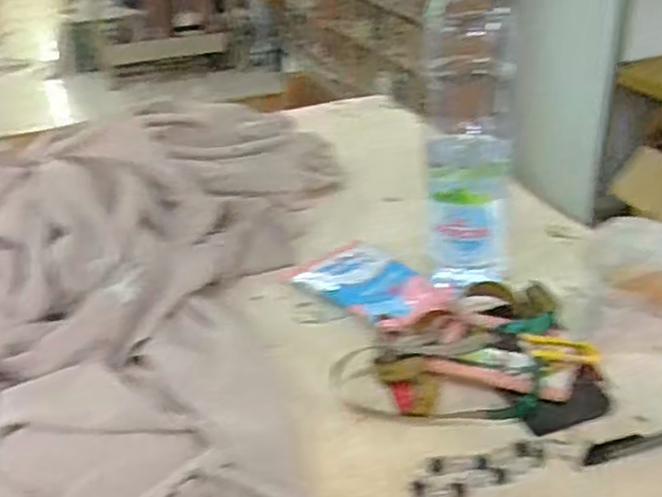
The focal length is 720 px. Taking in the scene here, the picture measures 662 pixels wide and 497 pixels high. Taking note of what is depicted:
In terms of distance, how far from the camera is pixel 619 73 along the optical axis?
6.170 feet

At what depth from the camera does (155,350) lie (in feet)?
2.051

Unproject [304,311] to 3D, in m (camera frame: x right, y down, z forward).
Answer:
(-0.026, 0.064, 0.739)

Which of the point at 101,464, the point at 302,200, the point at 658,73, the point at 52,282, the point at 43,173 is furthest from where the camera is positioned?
the point at 658,73

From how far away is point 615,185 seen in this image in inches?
77.12

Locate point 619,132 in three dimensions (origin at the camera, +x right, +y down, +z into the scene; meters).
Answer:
(0.782, -0.313, 1.929)

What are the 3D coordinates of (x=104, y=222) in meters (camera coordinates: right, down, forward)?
(-0.220, -0.025, 0.723)

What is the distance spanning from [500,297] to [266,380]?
0.801 feet

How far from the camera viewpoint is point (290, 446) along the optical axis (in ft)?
1.823

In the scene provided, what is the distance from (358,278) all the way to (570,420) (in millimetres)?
282

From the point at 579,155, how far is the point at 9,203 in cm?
166.6

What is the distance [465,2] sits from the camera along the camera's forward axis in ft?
2.098

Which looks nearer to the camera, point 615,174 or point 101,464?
point 101,464

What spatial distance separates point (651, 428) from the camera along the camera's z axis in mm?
543

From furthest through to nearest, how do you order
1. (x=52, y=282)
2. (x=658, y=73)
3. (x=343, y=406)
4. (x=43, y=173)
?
(x=658, y=73), (x=43, y=173), (x=52, y=282), (x=343, y=406)

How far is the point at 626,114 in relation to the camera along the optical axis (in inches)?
75.11

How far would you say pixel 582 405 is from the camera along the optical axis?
566 millimetres

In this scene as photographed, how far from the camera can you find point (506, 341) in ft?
2.075

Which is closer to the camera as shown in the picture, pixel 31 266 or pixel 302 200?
pixel 31 266

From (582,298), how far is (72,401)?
0.457 metres

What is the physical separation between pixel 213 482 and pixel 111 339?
191mm

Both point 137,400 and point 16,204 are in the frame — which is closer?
point 137,400

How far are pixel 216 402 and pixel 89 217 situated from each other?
260 millimetres
